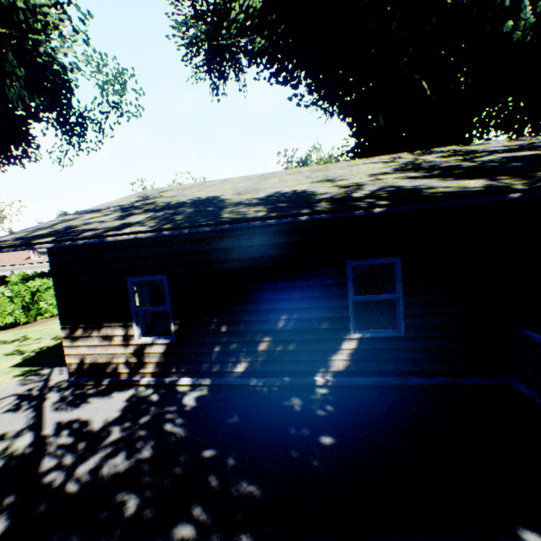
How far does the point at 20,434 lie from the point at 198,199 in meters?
6.08

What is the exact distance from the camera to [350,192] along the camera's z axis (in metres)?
5.08

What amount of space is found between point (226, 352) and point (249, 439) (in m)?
2.05

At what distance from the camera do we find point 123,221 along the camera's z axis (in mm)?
5691

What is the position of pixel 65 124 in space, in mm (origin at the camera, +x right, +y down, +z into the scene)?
(-13025, -9265, 17188)

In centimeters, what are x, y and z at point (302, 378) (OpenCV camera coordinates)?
(69, 235, 589)

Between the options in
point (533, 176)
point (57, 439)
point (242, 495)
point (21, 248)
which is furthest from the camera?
point (21, 248)

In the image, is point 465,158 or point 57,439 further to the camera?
point 465,158

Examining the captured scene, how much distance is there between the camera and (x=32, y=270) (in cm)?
4462

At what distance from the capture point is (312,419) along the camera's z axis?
15.7ft

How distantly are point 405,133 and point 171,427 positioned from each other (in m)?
20.0

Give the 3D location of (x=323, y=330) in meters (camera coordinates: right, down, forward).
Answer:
(1.12, 1.28, 5.72)

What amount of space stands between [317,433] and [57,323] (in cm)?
1546

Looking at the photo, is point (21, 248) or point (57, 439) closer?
point (57, 439)

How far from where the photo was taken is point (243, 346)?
239 inches

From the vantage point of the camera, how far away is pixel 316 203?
4.66 m

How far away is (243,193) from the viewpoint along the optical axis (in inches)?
272

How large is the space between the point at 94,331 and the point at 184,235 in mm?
3445

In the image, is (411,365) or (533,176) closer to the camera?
(533,176)

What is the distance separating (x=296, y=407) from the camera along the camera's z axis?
17.0ft

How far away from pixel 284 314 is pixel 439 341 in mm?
3124

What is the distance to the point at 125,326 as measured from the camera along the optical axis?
21.5ft

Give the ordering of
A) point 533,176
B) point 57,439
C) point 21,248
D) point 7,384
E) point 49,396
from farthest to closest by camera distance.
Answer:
point 7,384, point 49,396, point 21,248, point 57,439, point 533,176
